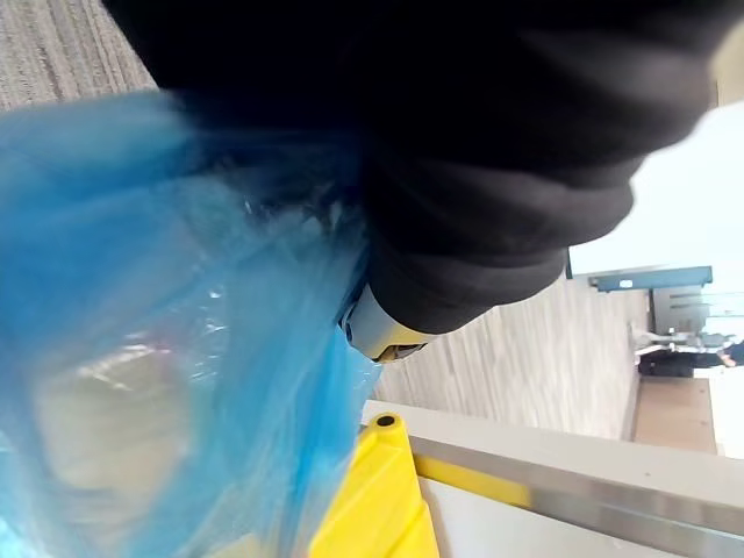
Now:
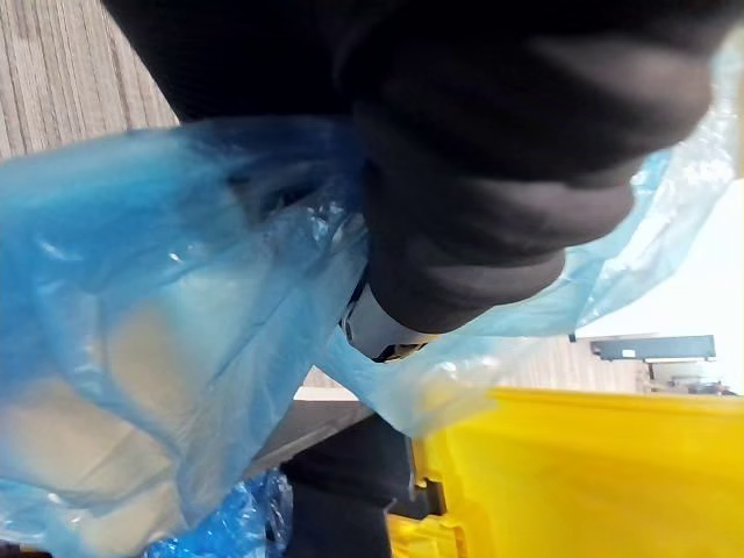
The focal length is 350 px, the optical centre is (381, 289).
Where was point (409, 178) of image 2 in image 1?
on the gripper
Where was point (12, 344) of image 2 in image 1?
out of view
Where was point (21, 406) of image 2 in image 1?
out of view
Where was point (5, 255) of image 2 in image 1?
out of view
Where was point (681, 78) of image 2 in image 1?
on the gripper
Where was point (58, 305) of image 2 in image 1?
out of view
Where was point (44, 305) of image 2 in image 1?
out of view
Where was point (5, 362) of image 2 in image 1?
out of view
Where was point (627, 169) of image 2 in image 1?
on the gripper
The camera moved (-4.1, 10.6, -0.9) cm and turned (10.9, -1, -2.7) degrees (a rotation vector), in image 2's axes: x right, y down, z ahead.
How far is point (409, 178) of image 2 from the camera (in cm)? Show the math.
In image 1: it moves with the camera, so can't triangulate
Depth by eye ≈ 7.9 cm
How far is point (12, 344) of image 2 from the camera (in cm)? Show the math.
In image 1: out of view, so can't triangulate
Depth by eye ≈ 10.6 cm
